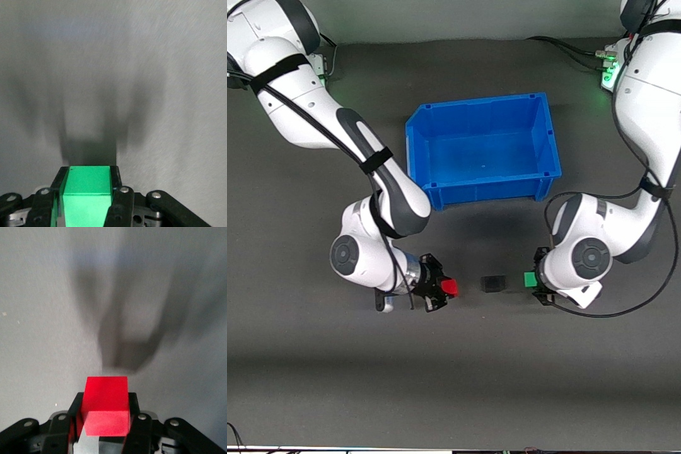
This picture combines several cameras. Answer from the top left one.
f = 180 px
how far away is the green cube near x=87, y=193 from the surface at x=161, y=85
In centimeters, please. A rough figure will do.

10 cm

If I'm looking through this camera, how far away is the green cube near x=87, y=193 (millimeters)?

124 mm

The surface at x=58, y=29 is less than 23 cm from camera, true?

yes

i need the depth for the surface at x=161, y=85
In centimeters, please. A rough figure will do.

15 cm

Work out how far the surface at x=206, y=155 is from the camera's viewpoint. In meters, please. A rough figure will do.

0.16 m

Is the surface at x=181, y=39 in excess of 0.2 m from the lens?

no

